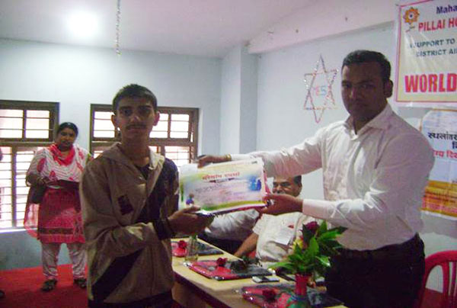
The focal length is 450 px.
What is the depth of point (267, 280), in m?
2.27
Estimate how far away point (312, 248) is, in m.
1.77
